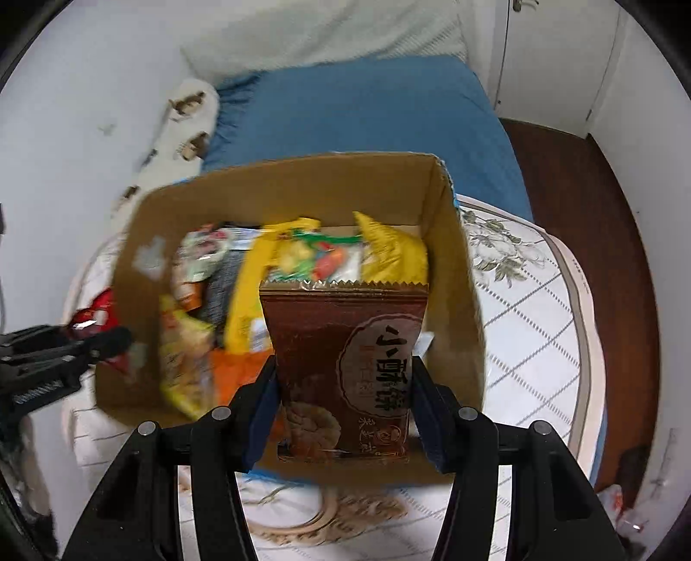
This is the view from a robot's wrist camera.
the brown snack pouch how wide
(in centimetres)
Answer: Around 5.2 centimetres
